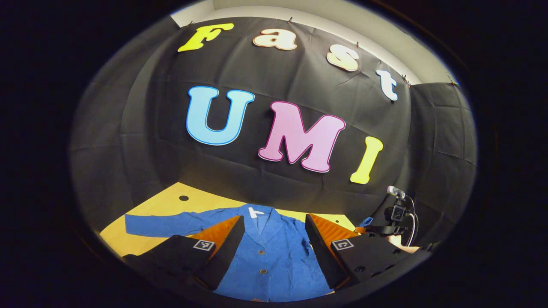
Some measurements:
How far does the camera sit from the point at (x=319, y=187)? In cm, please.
roughly 63.2 cm

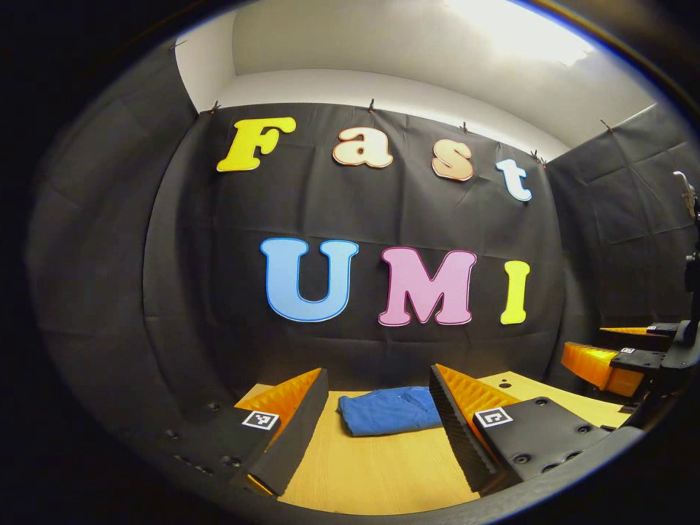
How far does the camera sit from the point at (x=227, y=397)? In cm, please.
roughly 69.3 cm

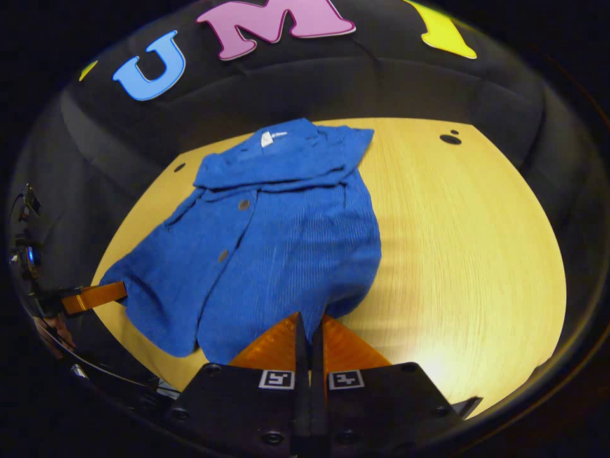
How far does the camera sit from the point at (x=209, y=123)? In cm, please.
roughly 54.0 cm

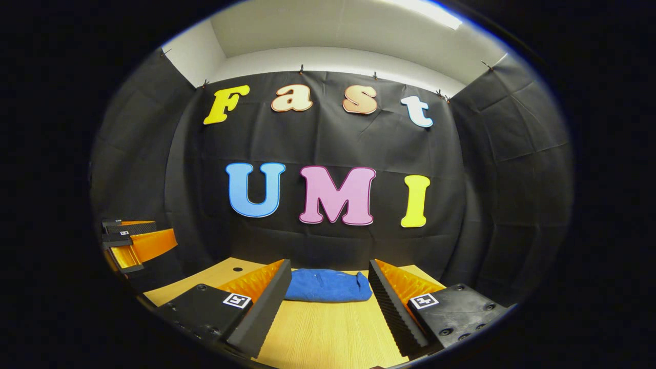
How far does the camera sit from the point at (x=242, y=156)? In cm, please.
roughly 72.3 cm

